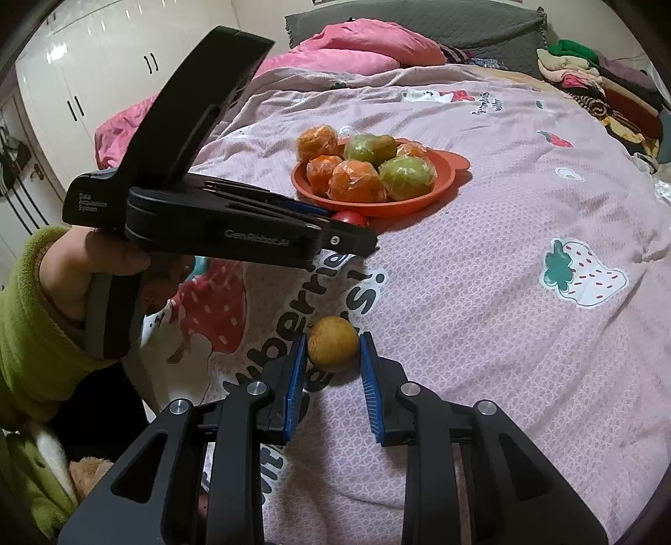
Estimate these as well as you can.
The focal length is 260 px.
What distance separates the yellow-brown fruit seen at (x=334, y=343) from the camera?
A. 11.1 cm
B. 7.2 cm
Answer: A
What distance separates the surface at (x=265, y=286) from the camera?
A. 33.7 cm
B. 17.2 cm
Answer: B
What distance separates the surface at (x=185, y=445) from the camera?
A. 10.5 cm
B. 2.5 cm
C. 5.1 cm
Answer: C
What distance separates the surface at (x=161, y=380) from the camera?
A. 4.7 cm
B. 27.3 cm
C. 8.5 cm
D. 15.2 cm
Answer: D
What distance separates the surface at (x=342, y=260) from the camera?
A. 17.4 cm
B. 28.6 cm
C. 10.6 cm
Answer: A
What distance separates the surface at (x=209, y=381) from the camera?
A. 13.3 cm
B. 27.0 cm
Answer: A
